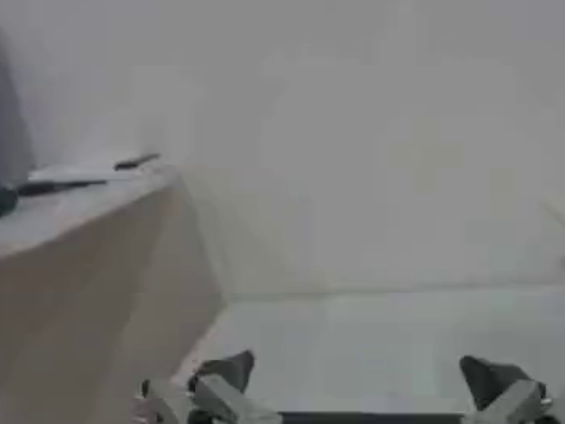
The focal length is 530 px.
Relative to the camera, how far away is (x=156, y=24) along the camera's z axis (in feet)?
2.55

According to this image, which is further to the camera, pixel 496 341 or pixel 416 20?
pixel 416 20

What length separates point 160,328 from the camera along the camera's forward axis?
0.89 metres

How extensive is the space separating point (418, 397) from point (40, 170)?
63.9cm

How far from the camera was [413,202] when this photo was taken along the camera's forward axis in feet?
2.45

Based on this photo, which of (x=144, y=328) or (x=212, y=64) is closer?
(x=212, y=64)

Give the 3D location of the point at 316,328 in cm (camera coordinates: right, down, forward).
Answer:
(4.6, 15.5, 69.2)

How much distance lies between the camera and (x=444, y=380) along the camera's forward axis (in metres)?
0.53

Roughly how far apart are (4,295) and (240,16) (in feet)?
2.03

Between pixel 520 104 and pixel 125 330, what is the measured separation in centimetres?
71.1

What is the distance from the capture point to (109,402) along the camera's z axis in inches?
37.44

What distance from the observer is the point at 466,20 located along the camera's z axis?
2.221ft

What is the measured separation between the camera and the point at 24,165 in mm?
872

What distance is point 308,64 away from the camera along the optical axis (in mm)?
739

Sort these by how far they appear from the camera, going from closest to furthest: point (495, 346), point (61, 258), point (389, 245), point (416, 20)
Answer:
point (495, 346), point (416, 20), point (389, 245), point (61, 258)

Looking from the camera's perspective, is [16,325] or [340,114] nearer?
[340,114]

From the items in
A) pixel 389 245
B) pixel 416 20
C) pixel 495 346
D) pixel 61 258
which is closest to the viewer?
pixel 495 346

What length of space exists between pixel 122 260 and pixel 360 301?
1.290ft

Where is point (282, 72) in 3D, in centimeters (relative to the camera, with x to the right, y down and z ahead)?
(0.2, -19.4, 75.0)

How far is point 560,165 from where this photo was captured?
27.01 inches

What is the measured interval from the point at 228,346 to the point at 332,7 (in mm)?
470

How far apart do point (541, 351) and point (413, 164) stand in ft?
1.00

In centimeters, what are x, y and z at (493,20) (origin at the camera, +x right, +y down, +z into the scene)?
(27.5, -24.9, 66.9)
